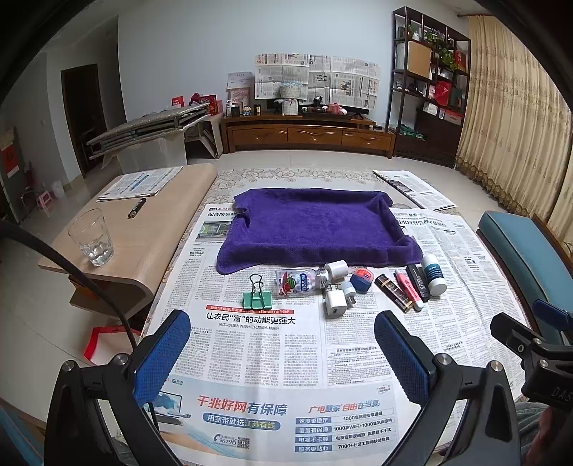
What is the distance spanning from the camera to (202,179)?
0.59 meters

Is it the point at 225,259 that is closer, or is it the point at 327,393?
the point at 327,393

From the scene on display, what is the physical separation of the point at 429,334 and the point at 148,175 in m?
0.86

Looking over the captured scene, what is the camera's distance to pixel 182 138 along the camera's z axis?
1.45 meters

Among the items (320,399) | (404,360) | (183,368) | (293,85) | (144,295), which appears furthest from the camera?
(293,85)

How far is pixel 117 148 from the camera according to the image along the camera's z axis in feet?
3.71

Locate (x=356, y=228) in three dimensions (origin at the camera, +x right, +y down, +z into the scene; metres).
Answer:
(0.159, -0.046, 0.459)

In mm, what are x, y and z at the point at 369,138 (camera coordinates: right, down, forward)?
(918, -1178, 1989)

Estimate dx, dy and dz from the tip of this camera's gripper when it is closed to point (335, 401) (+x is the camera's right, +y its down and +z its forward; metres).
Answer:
(0.065, 0.151, 0.088)

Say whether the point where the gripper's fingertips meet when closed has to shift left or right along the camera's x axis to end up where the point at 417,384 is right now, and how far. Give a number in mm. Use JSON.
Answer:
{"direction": "right", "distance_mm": 50}

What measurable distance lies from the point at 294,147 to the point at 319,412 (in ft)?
7.52

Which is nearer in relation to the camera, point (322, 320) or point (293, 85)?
point (322, 320)

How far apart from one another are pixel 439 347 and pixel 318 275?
234 mm

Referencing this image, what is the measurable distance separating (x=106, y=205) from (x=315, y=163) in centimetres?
171.4

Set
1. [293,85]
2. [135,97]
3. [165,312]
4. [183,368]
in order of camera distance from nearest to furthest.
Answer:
[183,368] < [165,312] < [293,85] < [135,97]

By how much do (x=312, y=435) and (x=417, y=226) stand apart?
19.76 inches

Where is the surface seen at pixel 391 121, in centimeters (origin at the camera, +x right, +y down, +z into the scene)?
(133.8, -157.5, 214.0)

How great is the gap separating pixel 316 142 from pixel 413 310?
2126 millimetres

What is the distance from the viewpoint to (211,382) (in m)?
0.24

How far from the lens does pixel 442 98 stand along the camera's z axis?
1.56m

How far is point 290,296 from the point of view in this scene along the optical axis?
339 mm

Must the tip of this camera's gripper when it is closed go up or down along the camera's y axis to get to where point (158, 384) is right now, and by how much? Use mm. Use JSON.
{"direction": "down", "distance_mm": 21}

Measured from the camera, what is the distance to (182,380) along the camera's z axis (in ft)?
0.77

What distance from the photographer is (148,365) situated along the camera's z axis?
64 mm

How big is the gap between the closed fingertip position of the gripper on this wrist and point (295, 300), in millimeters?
208

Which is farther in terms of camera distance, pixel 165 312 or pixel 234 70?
pixel 234 70

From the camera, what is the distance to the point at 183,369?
0.807 feet
